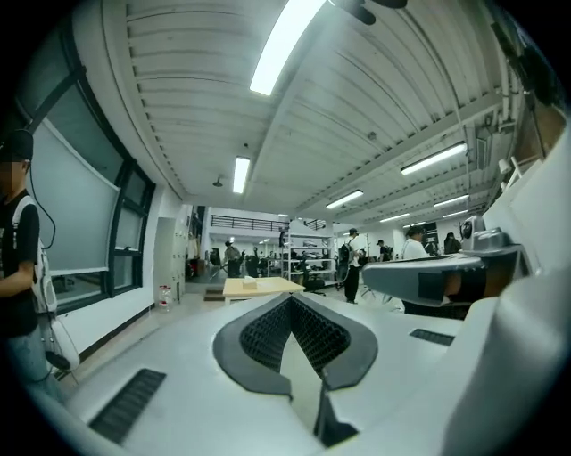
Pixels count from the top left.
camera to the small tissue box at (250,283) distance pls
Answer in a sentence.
The small tissue box at (250,283) sits 1.53 m from the camera.
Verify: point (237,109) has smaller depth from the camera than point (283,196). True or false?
true
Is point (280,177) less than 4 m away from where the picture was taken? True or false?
true
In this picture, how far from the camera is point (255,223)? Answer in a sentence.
In this image, the depth of point (255,223) is roughly 6.23 m.
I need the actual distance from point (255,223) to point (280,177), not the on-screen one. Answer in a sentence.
The direct distance between point (255,223) and point (280,177) works out to 3.77 m.
